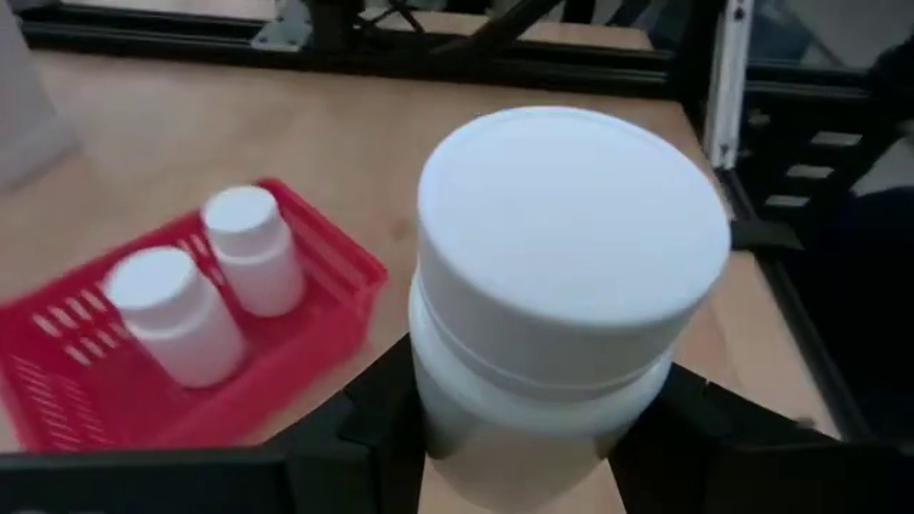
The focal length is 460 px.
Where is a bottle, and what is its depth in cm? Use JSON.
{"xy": [163, 294], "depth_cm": 19.8}
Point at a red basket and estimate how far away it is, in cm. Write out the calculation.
Location: (93, 399)
Edges: (144, 236), (242, 436)
Span in the image = √((242 − 144)² + (436 − 236)²) = 223 px
Real span ≈ 11.6 cm
Depth = focal length × real span ÷ span in the image = 460 × 11.6 ÷ 223 = 23.9 cm
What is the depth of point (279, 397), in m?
0.232
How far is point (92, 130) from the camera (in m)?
0.394
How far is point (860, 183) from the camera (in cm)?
55.1
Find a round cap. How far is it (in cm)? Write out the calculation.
Location: (576, 229)
Edges: (421, 246), (729, 251)
Span in the image = √((729 − 421)² + (251 − 246)²) = 308 px
Real span ≈ 3.2 cm
Depth = focal length × real span ÷ span in the image = 460 × 3.2 ÷ 308 = 4.8 cm
